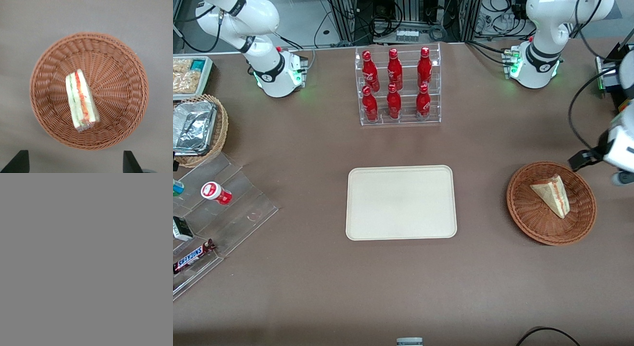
sideways alignment to the basket near (121, 87) = 10.0 cm right.
the basket near (121, 87) vert. offset from the gripper's centerline, wrist cam = 4.5 cm up.
forward gripper travel left to the basket near (121, 87) = 27.9 cm.
